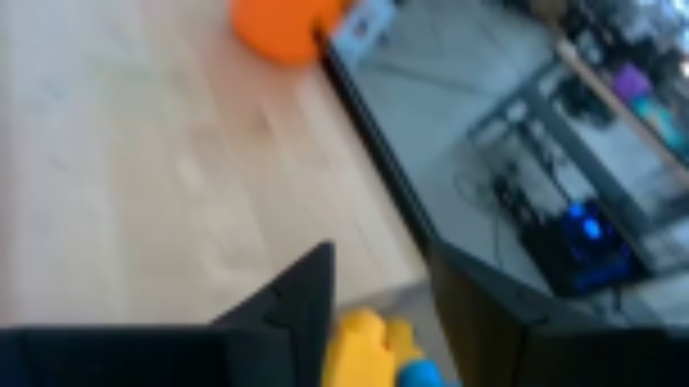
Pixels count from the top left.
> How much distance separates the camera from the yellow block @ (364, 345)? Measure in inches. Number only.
7.0
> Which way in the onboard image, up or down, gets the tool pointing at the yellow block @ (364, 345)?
down
